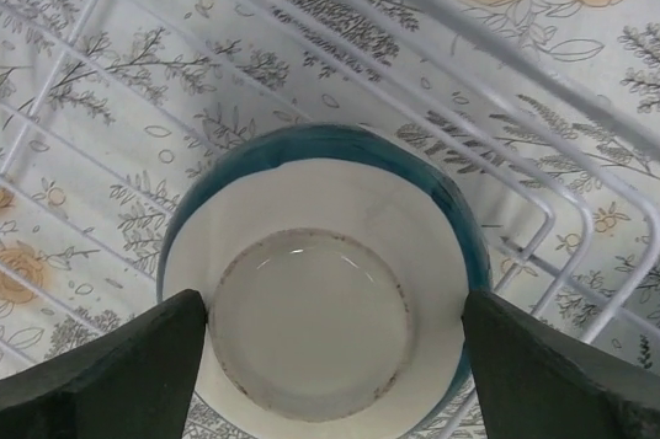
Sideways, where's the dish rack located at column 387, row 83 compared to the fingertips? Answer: It's 22 mm right.
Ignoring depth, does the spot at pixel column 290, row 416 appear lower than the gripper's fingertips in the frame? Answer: Yes.
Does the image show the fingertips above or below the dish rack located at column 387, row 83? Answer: The fingertips appear below the dish rack located at column 387, row 83 in the image.
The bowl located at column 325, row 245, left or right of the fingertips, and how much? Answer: Should be 2 mm left.
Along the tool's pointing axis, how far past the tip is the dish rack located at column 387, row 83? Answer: 108 mm forward.
